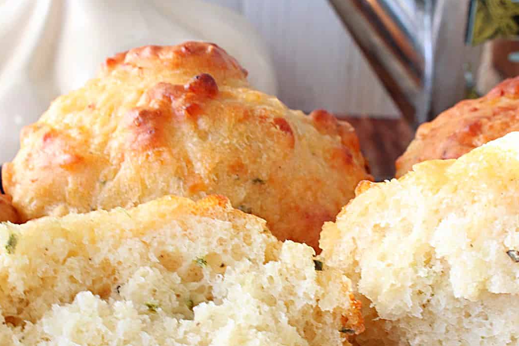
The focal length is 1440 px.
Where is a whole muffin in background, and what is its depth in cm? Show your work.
Location: (184, 143)
Edges: (21, 133), (363, 159)
Span in pixels = sqrt((363 - 21)**2 + (159 - 133)**2) = 343 px
Real span ~ 7.2 cm
Distance from the camera = focal length * real span / span in pixels = 1440 * 7.2 / 343 = 30.2 cm
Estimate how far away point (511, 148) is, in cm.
26.2
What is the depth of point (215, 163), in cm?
29.5
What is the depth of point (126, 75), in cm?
31.7
